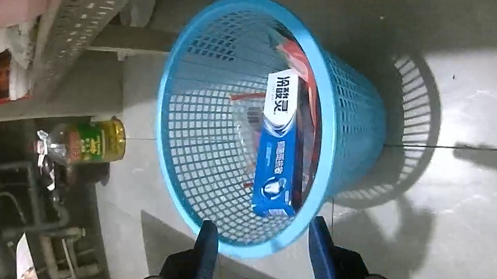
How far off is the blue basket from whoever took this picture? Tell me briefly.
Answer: The blue basket appears at a camera distance of 36.0 cm.
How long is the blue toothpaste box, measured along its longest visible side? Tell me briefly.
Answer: The true length of the blue toothpaste box, not its pixel size, is 16.3 cm.
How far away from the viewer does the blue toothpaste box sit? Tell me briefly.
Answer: From where the picture was taken, the blue toothpaste box is about 31.9 cm away.
